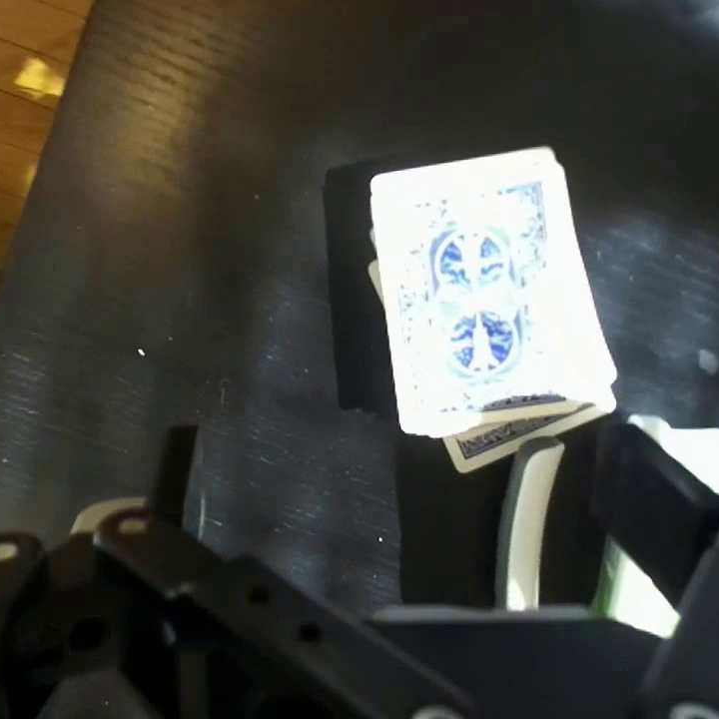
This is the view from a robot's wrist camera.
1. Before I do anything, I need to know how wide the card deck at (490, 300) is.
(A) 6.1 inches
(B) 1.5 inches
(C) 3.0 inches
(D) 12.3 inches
(C)
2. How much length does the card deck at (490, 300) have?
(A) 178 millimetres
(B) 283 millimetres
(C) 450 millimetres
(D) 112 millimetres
(D)
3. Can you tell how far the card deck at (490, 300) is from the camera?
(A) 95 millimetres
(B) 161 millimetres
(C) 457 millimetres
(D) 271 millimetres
(D)
